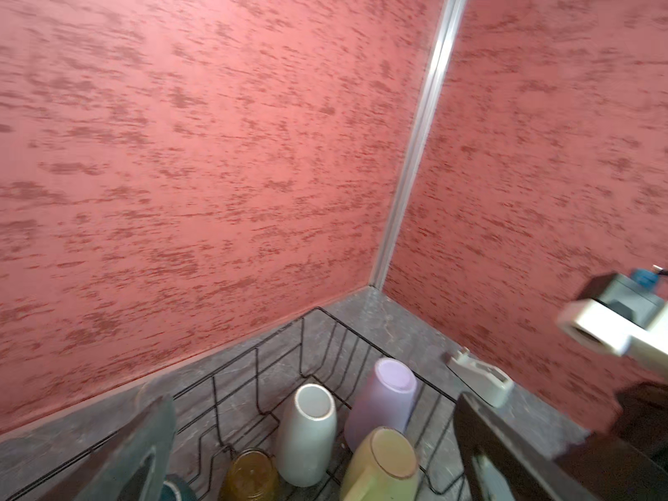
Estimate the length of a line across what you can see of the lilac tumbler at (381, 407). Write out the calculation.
Real size ~ 7.9 cm
Edges: (355, 398), (409, 418)
Size in the image = sqrt((409 - 355)**2 + (418 - 398)**2) = 58 px
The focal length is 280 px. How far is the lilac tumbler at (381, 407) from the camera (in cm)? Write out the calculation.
Distance from the camera = focal length * real size / size in the image = 280 * 7.9 / 58 = 38.1 cm
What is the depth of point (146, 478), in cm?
8.1
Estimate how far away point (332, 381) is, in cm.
56.7
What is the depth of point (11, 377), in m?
0.38
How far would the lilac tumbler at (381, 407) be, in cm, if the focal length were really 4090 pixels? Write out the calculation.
Distance from the camera = focal length * real size / size in the image = 4090 * 7.9 / 58 = 557.1 cm
